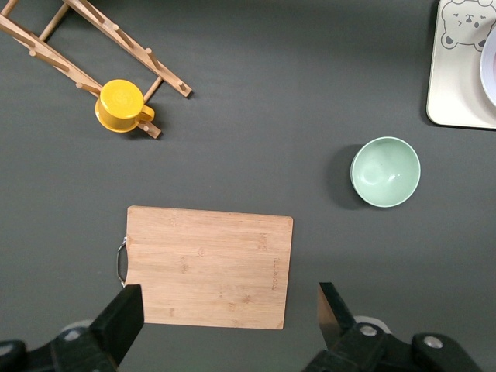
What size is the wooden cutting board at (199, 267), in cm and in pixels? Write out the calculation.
Actual size ≈ 32.6 cm
Opposite edges: (128, 263), (287, 274)
Size in the image = √((287 − 128)² + (274 − 263)²) = 159 px
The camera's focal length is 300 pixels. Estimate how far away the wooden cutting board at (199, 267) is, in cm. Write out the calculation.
Depth = focal length × actual size ÷ size in the image = 300 × 32.6 ÷ 159 = 61.5 cm
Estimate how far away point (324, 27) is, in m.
0.598
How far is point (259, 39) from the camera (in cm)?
59.3
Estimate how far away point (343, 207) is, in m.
0.627
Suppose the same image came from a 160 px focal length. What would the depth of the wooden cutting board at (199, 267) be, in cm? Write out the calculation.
Depth = focal length × actual size ÷ size in the image = 160 × 32.6 ÷ 159 = 32.8 cm
